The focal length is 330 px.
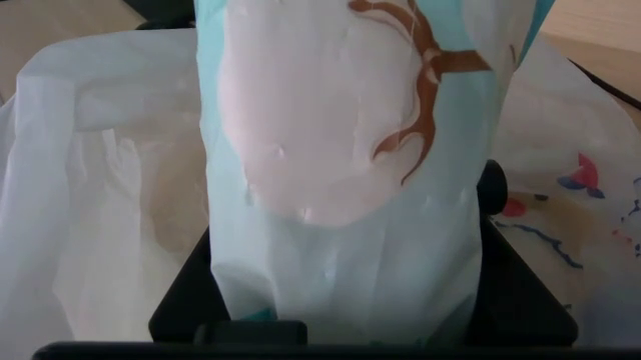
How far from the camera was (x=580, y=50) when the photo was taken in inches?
10.85

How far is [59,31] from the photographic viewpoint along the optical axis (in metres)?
0.340

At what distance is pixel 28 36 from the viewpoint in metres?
0.334

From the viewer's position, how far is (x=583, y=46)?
279 mm

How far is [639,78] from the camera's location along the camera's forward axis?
243mm

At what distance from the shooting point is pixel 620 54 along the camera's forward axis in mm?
264

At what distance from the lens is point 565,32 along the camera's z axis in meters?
0.297

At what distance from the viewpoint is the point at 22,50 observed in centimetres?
31.2
